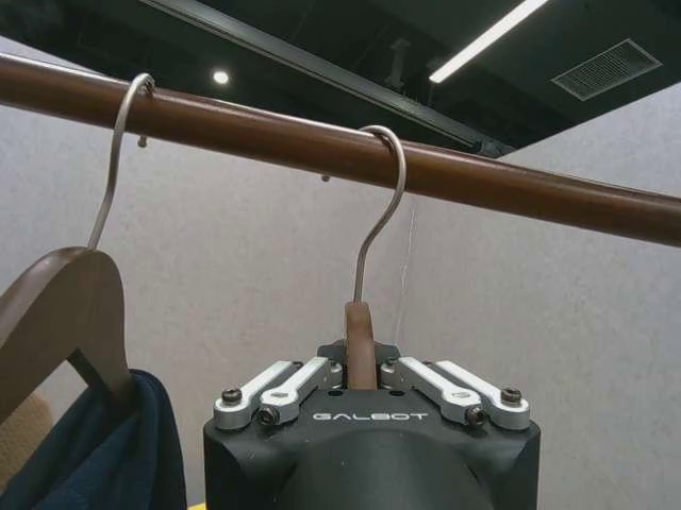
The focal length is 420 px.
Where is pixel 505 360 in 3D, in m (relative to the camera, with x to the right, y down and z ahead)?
(0.593, 0.361, 1.446)

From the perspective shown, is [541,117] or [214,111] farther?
[541,117]

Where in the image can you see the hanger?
(360, 340)

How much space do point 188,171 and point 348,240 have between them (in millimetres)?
807

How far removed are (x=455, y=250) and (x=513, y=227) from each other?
32.8 centimetres

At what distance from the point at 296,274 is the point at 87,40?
4618mm

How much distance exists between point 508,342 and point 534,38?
277.7 centimetres

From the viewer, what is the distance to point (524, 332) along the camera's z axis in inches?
55.50

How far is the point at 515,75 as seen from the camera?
11.863ft

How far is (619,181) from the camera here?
121.2cm

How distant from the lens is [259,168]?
1.93m

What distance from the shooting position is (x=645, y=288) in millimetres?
1084

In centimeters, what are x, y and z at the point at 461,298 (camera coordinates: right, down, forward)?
(52.6, 17.0, 174.7)

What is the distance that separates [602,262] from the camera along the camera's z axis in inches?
47.63

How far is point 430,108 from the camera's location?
438.1cm

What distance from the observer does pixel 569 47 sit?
10.362 ft

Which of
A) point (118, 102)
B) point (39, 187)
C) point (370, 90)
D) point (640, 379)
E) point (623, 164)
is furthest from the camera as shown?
point (370, 90)

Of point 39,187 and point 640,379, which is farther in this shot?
point 39,187
